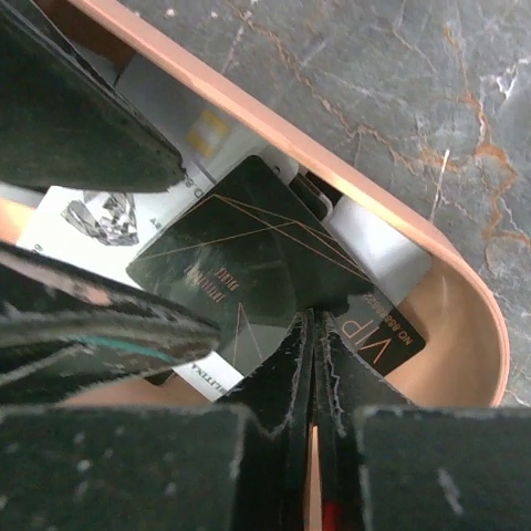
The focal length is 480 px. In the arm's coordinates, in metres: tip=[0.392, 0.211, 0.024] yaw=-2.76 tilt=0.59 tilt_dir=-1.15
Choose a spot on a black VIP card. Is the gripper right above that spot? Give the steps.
Black VIP card: pixel (248, 262)
Where the gripper would land: (316, 302)
Offset right in the picture ~ -0.019 m
Offset up in the picture ~ 0.019 m
Picture right, in the arm's axes = (cos(yaw), sin(yaw)) = (cos(-2.76), sin(-2.76)) = (-0.928, -0.372)
Picture up, in the arm's axes = (-sin(yaw), cos(yaw)) = (0.372, -0.928)
Move = offset right * picture right + offset up * picture up = -0.019 * (-0.928, -0.372) + 0.019 * (0.372, -0.928) = (0.025, -0.011) m
Goal = tip + move = (0.392, 0.211) + (0.025, -0.011) = (0.417, 0.200) m
Distance to move = sqrt(0.025**2 + (-0.011)**2) = 0.027 m
Lined up (within 0.02 m)? 0.027 >= 0.02, so no
